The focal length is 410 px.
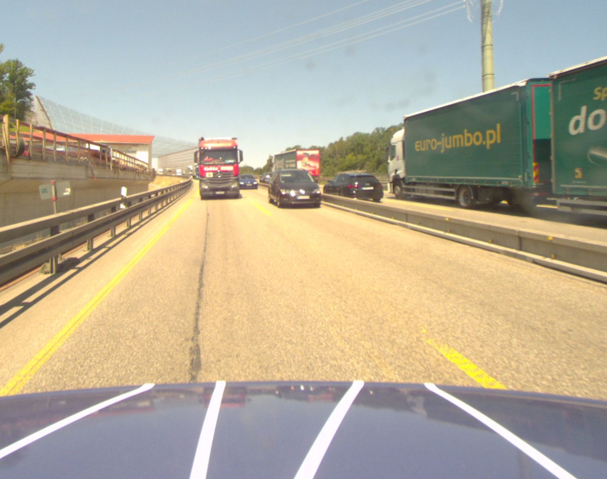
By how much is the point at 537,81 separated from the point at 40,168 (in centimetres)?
1812

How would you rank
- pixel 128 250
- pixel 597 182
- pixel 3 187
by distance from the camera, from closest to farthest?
pixel 128 250 → pixel 597 182 → pixel 3 187

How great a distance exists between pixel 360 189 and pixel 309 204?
2.40 meters

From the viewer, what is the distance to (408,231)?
11.2m

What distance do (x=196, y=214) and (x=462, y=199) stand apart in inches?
417

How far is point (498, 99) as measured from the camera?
13829 millimetres

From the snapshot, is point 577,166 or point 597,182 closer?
point 597,182

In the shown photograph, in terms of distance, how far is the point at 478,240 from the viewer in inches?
340

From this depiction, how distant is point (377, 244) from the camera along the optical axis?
991cm

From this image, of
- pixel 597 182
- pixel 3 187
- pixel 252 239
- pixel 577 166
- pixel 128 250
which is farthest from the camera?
pixel 3 187

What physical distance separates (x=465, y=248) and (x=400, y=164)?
12808 millimetres

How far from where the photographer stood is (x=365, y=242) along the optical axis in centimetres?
1005

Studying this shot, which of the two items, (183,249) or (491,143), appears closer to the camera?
(183,249)

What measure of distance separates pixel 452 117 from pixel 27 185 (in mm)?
17083

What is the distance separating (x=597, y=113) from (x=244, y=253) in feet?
29.1

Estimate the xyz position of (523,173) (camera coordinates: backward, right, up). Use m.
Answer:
(-13.31, 6.18, 2.06)

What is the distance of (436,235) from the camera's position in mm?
10136

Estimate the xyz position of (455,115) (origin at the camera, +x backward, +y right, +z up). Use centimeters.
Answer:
(-1612, 542, 471)

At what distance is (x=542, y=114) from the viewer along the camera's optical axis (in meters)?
12.3

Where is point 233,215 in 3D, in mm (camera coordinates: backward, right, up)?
(-15800, -2883, 930)

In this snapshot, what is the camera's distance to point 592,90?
1081cm

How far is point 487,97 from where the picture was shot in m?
14.2
